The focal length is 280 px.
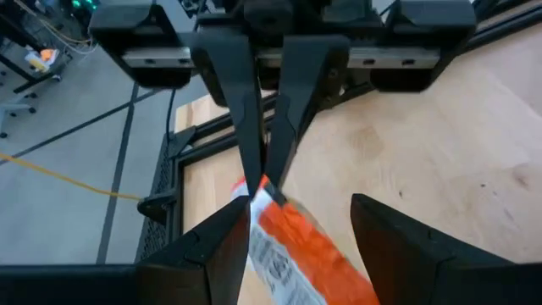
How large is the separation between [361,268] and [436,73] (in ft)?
0.829

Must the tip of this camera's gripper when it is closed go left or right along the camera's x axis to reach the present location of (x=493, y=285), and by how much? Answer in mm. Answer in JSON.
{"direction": "right", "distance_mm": 26}

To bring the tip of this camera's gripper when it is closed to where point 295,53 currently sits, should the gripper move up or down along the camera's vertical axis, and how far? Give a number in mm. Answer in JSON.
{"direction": "up", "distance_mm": 65}

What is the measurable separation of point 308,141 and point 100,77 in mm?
3231

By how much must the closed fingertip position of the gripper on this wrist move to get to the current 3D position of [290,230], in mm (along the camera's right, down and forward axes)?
(-3, 11, 0)

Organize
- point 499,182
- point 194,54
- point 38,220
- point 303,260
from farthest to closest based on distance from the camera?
point 38,220 > point 499,182 > point 194,54 > point 303,260

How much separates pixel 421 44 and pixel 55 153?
3039mm

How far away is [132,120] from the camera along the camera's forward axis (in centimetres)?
225.4

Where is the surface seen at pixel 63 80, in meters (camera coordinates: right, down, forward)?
(-2.512, -0.902, 3.253)

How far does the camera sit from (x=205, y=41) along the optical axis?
0.127 meters

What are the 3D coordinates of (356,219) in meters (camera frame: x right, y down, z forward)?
(0.031, 0.023, 0.100)

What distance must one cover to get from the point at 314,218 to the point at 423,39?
0.285m

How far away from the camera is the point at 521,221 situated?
295 millimetres

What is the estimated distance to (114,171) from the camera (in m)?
1.982

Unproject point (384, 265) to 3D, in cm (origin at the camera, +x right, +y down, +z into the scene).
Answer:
(3.3, 3.2, 8.0)

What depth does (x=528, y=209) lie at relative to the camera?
0.298 metres

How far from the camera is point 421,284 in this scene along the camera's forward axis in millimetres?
64

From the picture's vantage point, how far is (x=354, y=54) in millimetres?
144

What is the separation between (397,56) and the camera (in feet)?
0.463

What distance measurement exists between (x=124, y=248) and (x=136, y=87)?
1.568m

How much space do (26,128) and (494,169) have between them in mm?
3895

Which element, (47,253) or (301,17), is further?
(47,253)

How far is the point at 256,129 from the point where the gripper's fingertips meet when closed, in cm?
3.8

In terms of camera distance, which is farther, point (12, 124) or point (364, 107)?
point (12, 124)

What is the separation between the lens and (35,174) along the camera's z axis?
233.9cm

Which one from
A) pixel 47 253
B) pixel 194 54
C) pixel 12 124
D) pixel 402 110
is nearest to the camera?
pixel 194 54

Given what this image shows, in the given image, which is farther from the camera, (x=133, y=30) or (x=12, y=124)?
(x=12, y=124)
